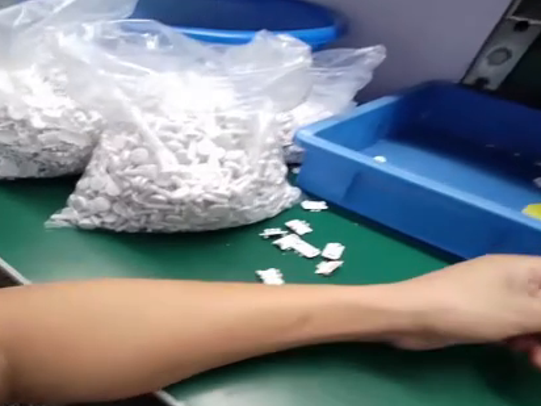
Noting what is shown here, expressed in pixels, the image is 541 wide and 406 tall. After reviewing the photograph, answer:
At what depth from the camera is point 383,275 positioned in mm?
342

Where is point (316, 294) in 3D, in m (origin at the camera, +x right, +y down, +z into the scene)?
(0.026, 0.070, 0.229)

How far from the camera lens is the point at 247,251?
0.355 meters

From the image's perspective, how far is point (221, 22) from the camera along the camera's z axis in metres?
0.723

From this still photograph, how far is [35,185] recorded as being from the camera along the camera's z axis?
0.383 meters

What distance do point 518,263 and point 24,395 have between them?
294 millimetres

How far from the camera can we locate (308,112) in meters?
0.515

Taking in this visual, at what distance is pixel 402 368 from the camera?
0.261 m

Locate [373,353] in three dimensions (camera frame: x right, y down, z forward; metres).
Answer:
(0.069, 0.133, 0.262)

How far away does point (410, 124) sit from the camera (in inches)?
26.38

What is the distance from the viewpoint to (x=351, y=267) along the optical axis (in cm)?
34.6

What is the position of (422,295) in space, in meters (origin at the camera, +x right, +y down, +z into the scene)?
(0.085, 0.071, 0.234)

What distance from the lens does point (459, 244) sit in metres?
0.380
